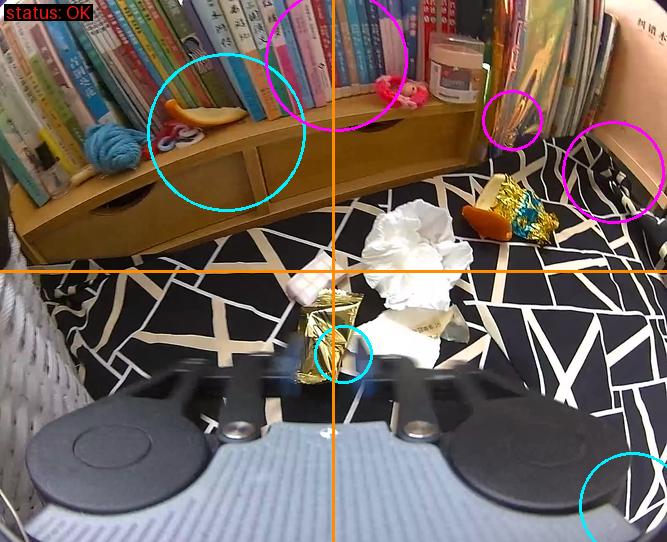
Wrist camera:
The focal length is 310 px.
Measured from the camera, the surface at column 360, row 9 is 20.3 cm away.
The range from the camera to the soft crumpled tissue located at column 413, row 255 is 20.5 cm.
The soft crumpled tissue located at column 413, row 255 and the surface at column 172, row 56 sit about 26.1 cm from each other.
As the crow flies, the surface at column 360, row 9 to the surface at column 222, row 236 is 24.4 cm.
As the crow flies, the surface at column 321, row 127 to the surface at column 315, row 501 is 24.8 cm.
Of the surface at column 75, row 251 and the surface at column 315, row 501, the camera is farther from the surface at column 75, row 251.
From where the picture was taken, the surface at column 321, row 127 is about 23.5 cm away.
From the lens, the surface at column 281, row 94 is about 22.2 cm away.
